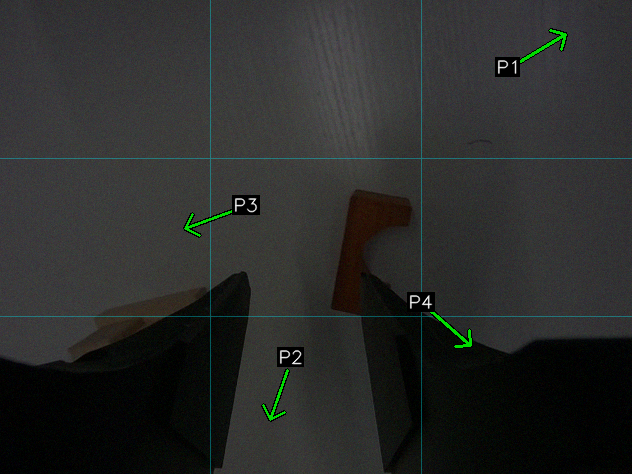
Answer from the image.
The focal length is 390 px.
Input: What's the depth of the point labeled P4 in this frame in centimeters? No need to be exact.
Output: 8 cm
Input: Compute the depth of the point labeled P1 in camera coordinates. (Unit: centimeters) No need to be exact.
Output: 18 cm
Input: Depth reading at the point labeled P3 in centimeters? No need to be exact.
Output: 23 cm
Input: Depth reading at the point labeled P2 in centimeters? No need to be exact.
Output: 25 cm
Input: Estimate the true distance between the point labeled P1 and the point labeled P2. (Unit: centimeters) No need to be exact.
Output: 27 cm
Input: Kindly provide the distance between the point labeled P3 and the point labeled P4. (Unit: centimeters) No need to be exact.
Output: 19 cm
